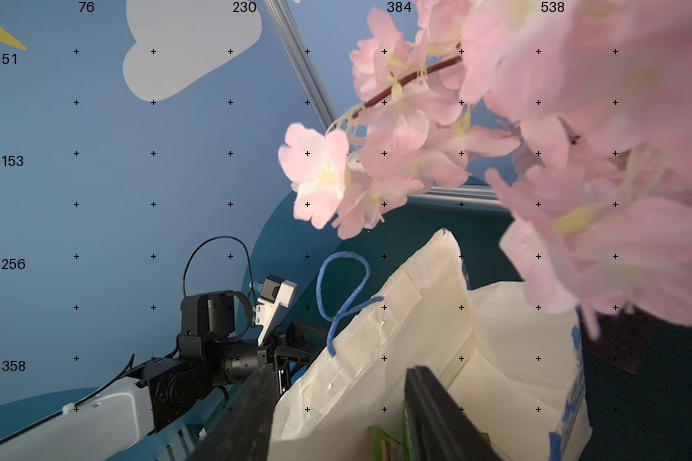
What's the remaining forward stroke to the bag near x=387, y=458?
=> Roughly 118 mm.
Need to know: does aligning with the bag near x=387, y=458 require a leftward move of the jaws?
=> no
